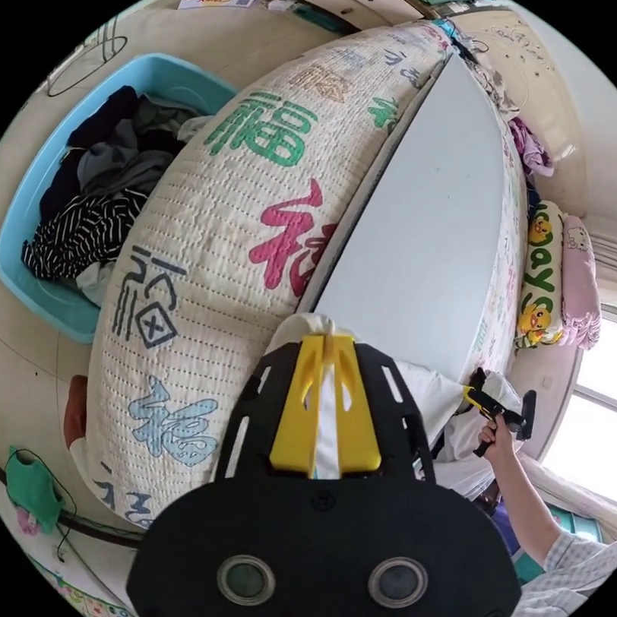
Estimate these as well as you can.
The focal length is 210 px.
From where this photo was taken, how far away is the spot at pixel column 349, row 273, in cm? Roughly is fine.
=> It's about 19 cm away.
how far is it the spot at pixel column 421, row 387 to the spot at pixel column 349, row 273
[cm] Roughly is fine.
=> Approximately 23 cm.
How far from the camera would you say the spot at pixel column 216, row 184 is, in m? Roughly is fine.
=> It's roughly 0.14 m from the lens.
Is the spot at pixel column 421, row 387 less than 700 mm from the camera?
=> yes
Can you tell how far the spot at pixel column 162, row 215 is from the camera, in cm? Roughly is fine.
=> That's 14 cm.
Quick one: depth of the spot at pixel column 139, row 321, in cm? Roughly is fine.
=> Depth: 13 cm.
